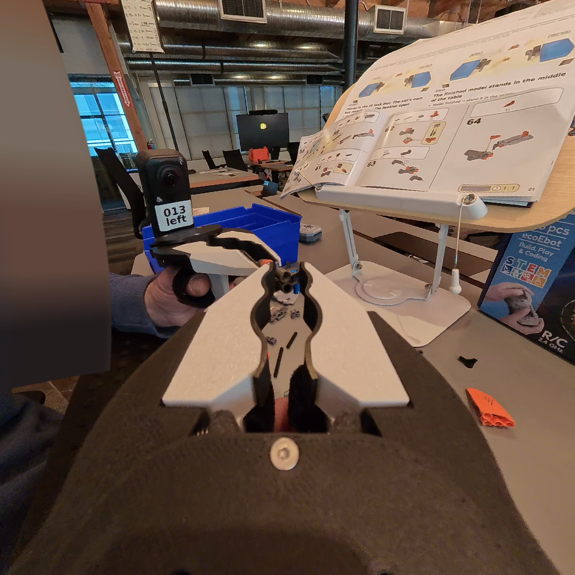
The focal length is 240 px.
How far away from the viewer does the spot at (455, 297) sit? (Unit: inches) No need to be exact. 15 inches
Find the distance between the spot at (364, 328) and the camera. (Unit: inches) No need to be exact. 3 inches
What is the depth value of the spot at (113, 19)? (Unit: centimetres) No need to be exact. 373 centimetres
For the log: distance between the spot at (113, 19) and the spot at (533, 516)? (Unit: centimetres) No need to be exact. 628 centimetres
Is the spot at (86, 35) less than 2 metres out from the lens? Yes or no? No
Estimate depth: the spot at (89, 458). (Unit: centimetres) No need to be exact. 5 centimetres
